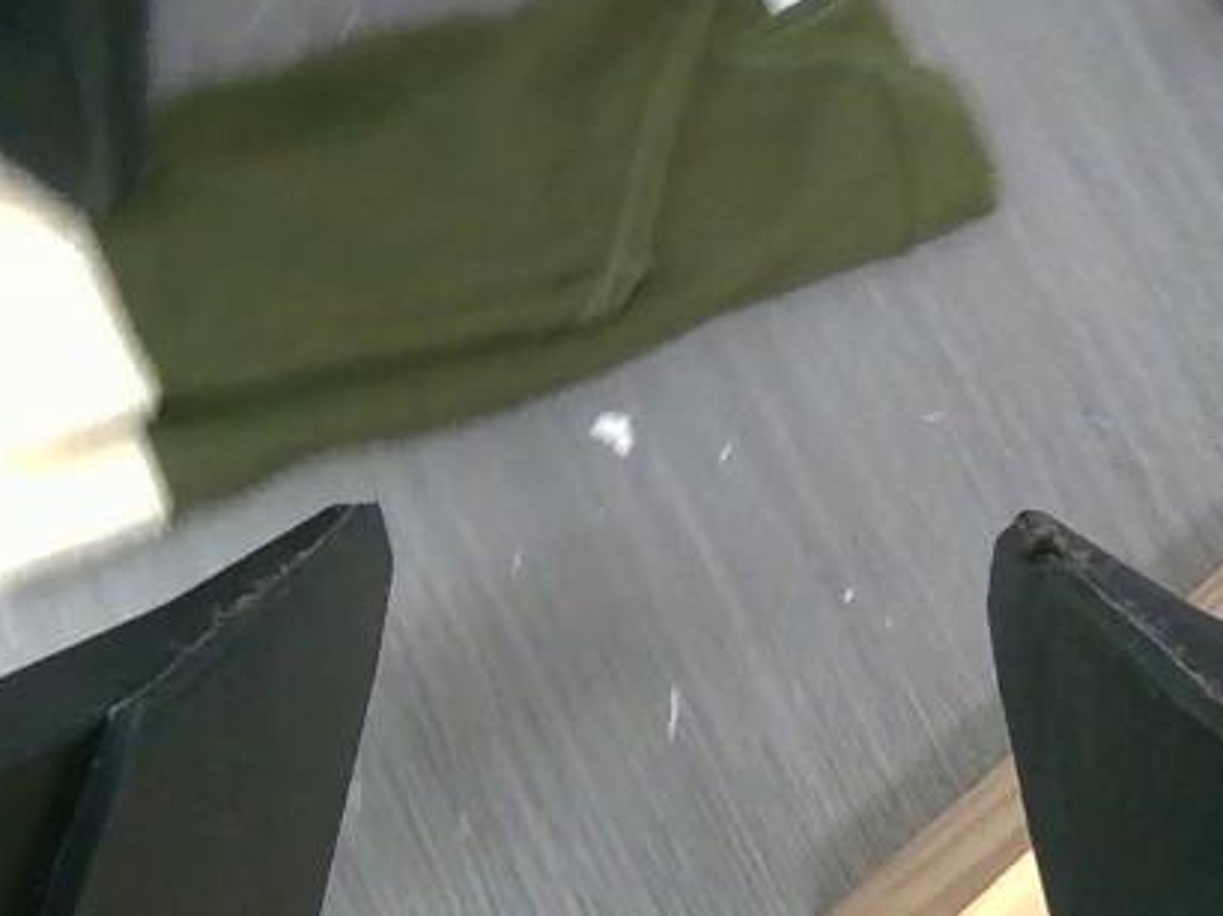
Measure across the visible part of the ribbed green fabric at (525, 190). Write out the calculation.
True size ≈ 8.9 cm
Edge pixels: (457, 20), (598, 372)
Apparent size = √((598 - 457)² + (372 - 20)²) = 379 px
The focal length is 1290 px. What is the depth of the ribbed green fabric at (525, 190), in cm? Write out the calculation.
Distance = focal length × true size / apparent size = 1290 × 8.9 / 379 = 30.3 cm
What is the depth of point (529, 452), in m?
0.295
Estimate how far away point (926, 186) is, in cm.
31.7
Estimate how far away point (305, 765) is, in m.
0.122
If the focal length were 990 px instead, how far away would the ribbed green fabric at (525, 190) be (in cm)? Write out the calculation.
Distance = focal length × true size / apparent size = 990 × 8.9 / 379 = 23.2 cm
